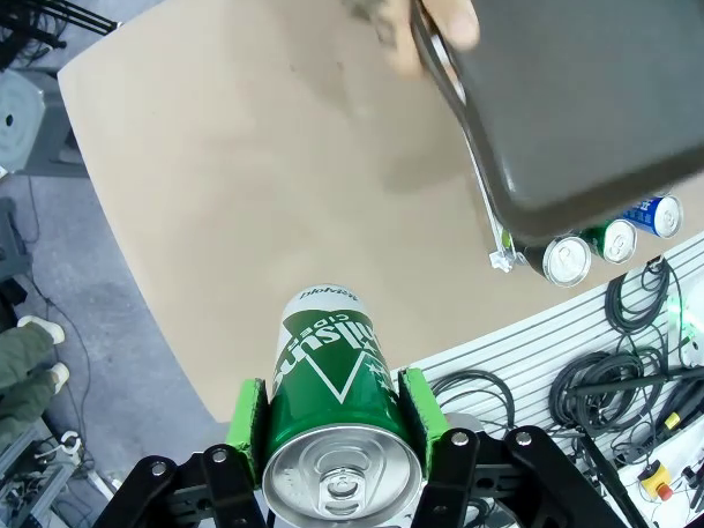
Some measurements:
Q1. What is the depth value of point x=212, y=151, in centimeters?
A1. approximately 49.6 cm

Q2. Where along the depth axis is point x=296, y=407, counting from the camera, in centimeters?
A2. approximately 13.2 cm

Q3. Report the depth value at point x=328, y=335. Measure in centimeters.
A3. approximately 17.5 cm

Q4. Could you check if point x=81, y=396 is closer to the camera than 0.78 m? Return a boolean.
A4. false

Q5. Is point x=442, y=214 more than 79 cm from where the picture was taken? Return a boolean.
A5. false

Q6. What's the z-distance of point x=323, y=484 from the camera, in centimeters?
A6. approximately 11.7 cm

